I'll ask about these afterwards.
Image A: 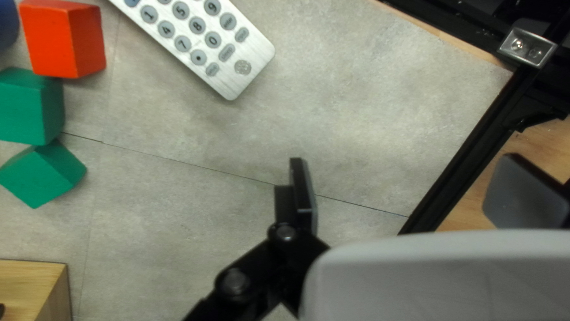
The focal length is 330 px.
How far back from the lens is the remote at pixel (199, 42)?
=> It's about 0.205 metres away.
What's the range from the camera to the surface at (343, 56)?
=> The depth is 0.243 metres.
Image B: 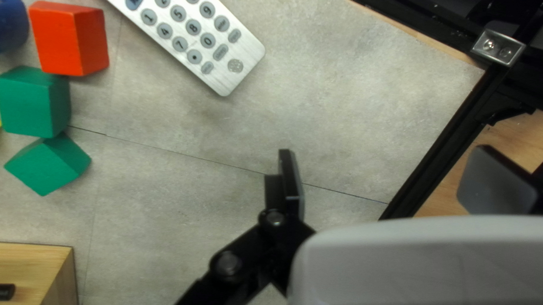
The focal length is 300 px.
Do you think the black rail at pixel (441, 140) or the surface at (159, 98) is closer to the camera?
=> It's the surface at (159, 98).
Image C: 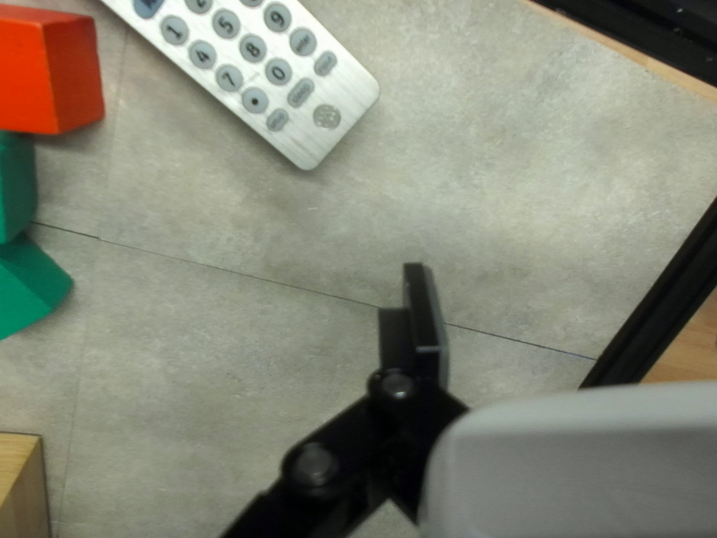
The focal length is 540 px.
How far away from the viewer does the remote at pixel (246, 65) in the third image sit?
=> Around 0.207 metres.
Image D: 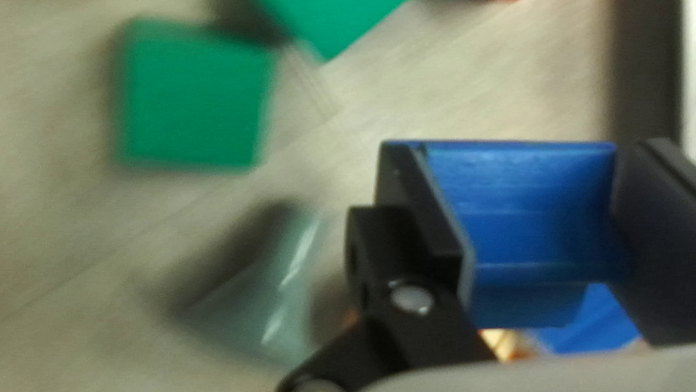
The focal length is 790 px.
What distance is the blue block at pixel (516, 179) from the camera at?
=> Its depth is about 0.159 metres.
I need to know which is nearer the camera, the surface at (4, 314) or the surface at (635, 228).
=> Should be the surface at (635, 228).
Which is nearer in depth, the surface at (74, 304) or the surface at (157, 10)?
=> Pretty sure it's the surface at (157, 10).
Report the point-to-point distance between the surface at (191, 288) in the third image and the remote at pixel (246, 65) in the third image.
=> The distance is about 0.122 metres.
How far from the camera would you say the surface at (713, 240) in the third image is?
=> Somewhere near 0.274 metres.
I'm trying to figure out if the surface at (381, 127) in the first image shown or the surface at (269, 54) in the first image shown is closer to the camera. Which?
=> It's the surface at (269, 54) in the first image shown.
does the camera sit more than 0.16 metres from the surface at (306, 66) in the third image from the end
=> Yes
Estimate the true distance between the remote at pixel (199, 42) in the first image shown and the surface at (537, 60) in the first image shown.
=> 0.240 metres or so.
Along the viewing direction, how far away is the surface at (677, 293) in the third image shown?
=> Roughly 0.292 metres from the viewpoint.
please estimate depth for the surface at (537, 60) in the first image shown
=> It's roughly 0.243 metres from the lens.
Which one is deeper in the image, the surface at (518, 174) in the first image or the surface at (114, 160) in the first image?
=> The surface at (114, 160) in the first image is deeper.
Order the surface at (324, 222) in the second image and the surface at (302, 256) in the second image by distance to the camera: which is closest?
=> The nearer one is the surface at (302, 256) in the second image.
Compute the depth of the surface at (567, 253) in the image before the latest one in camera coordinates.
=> That's 0.287 metres.
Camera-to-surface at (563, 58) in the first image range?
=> That's 0.240 metres.
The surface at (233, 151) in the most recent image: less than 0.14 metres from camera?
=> No
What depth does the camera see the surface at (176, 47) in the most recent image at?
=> I'd estimate 0.202 metres.
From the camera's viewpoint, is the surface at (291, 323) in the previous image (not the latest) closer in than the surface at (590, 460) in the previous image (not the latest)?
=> No
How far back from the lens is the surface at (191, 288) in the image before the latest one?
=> That's 0.281 metres.
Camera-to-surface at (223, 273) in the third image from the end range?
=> 0.095 metres.
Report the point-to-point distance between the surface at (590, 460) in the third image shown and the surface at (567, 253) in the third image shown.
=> I'd say 0.234 metres.
